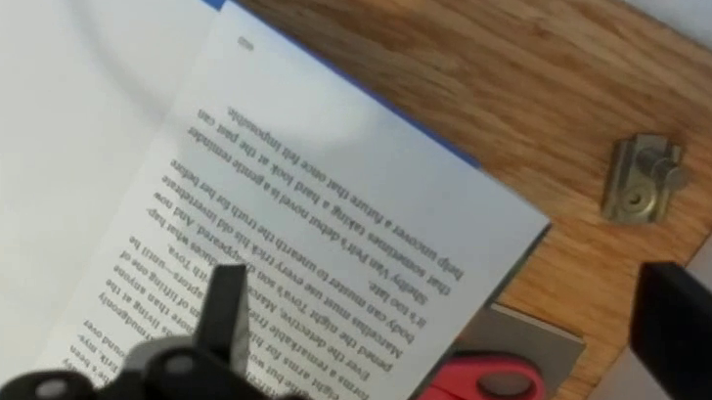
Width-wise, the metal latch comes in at 2.9 centimeters.
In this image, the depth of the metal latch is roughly 26.9 centimeters.
